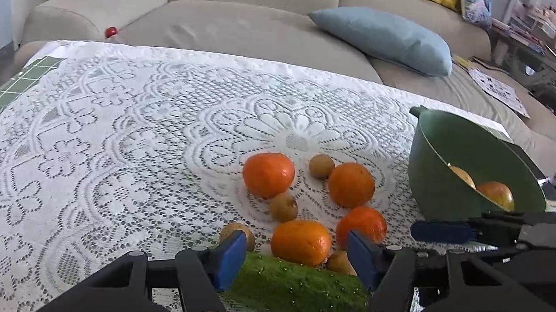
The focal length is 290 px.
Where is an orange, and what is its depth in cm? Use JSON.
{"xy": [301, 237], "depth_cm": 20.1}
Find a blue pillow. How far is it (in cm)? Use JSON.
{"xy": [384, 38], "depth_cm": 73.9}
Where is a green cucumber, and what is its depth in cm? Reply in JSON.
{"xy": [295, 286], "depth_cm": 16.9}
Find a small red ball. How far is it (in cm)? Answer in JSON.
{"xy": [110, 32], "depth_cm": 57.6}
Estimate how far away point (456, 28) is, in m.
1.240
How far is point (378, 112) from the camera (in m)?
0.487
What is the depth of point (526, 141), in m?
0.825
